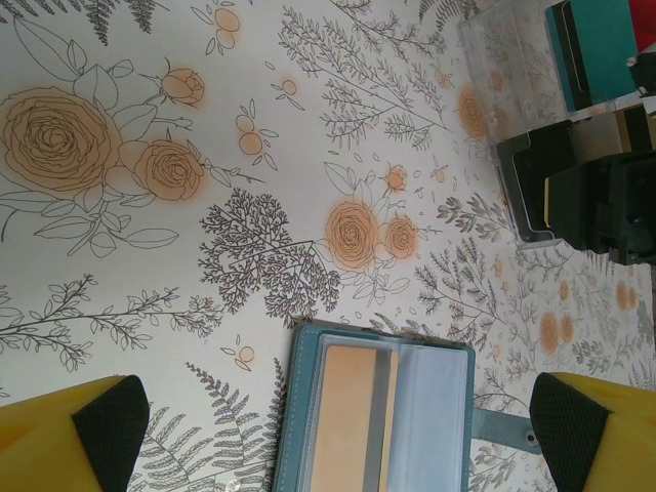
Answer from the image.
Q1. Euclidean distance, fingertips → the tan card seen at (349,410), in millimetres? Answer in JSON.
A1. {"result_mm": 128}

